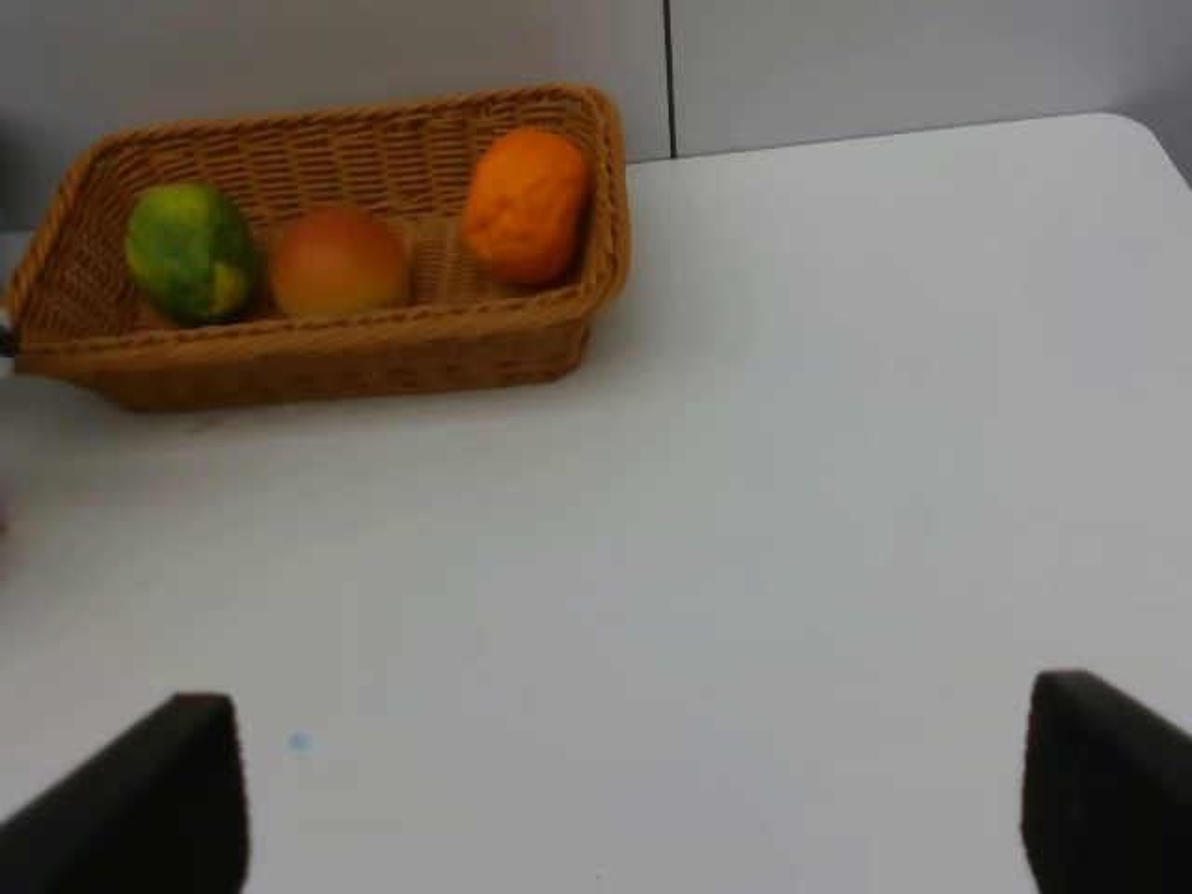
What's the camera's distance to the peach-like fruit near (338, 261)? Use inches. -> 21.0in
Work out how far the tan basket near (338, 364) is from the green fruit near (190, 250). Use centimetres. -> 9.2cm
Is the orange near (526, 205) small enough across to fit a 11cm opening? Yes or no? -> yes
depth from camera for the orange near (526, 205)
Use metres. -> 0.528m
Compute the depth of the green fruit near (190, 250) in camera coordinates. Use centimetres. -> 53.4cm
